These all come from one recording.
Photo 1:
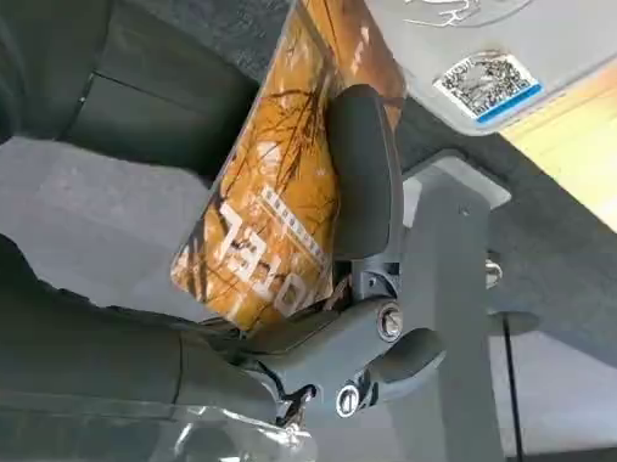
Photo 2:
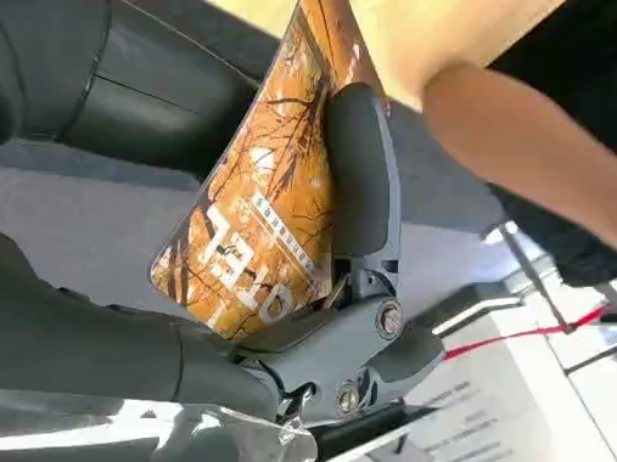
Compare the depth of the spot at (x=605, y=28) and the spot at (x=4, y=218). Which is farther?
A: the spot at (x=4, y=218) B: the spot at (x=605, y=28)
A
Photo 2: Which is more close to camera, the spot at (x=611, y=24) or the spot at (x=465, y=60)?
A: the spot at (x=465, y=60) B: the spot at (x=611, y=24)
A
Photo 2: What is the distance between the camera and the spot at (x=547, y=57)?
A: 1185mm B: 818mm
B
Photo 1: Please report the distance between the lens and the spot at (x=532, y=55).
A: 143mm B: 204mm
A
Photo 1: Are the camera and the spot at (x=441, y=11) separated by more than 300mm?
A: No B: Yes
A
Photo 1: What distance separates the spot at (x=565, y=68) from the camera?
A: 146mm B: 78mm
A
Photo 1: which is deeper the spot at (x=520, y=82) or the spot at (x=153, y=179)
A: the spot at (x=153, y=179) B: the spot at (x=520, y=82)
A
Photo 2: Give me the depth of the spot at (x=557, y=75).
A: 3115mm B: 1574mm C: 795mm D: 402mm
C
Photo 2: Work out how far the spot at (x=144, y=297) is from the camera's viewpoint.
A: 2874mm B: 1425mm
A
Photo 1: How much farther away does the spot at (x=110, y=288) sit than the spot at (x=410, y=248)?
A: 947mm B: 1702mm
A
